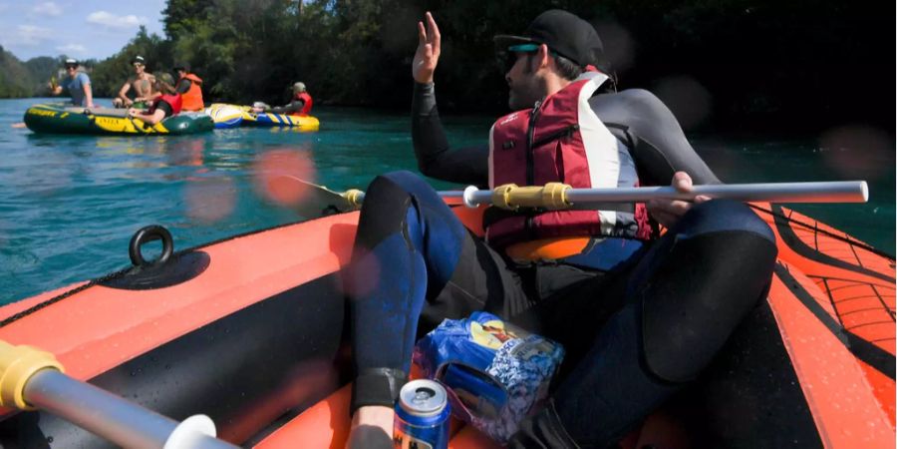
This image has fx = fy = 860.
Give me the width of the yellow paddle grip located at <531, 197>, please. Around 0.04 m
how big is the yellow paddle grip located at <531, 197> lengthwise Around 0.14 m
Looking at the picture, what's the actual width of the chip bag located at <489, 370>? Around 0.18 m
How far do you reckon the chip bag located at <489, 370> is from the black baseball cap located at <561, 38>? Around 0.80 m
